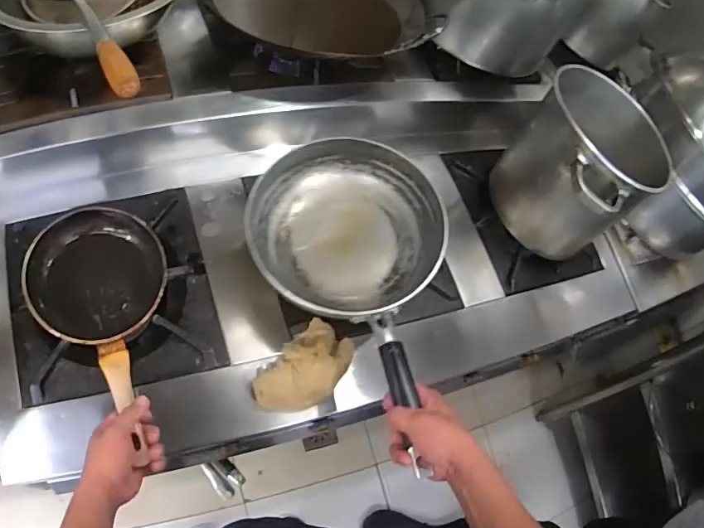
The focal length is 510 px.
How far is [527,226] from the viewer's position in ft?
3.039

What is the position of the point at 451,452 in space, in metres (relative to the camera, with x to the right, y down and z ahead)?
(0.113, 0.196, 0.514)

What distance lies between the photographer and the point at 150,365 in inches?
25.69

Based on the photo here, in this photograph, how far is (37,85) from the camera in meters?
0.689

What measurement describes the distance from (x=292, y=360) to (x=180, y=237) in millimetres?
268

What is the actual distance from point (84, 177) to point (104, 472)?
21.78 inches

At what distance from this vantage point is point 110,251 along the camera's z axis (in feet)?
4.274

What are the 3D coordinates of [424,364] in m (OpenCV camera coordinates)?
(0.163, 0.214, 1.096)

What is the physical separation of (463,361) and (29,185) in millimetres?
955

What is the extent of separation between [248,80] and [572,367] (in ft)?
5.266

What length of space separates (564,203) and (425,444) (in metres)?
0.544

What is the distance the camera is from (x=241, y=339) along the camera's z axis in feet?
2.376

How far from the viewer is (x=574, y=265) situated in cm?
98.3

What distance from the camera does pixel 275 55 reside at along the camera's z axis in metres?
0.942

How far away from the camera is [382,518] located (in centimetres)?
134.8

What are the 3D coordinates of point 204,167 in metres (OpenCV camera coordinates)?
(-0.250, -0.171, 0.853)

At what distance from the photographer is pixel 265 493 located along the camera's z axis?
136.6 centimetres

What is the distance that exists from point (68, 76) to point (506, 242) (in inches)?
33.54
